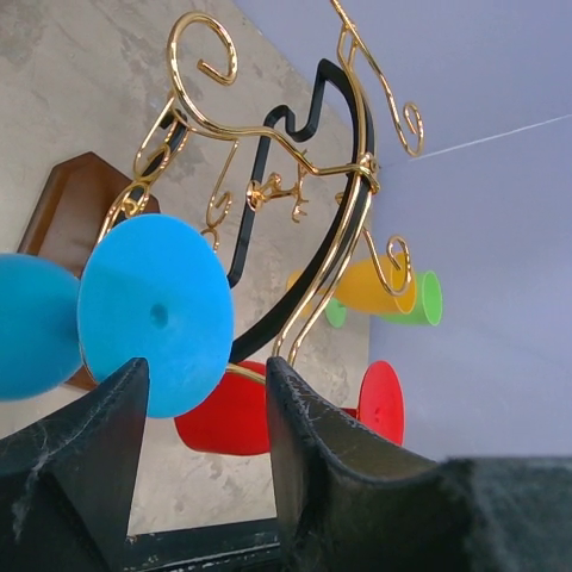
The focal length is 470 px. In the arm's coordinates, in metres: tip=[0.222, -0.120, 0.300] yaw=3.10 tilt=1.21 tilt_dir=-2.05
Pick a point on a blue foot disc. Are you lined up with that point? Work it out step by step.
Blue foot disc: at (155, 316)
Where the gripper would land, going straight down: (41, 369)
Gap right in the picture ≈ 0.001 m
Gap up in the picture ≈ 0.018 m
Picture right, in the arm's axes = (cos(yaw), sin(yaw)) = (cos(3.10), sin(3.10)) = (-0.999, 0.042)
Picture up, in the arm's axes = (-sin(yaw), cos(yaw)) = (-0.042, -0.999)
Move = gap right × picture right + gap up × picture up = 0.001 × (-0.999, 0.042) + 0.018 × (-0.042, -0.999) = (-0.002, -0.018) m
New position = tip + move = (0.222, -0.120) + (-0.002, -0.018) = (0.220, -0.138) m
Length of the move = √((-0.002)² + (-0.018)²) = 0.018 m
Lined up (within 0.02 m)? 0.018 < 0.02, so yes
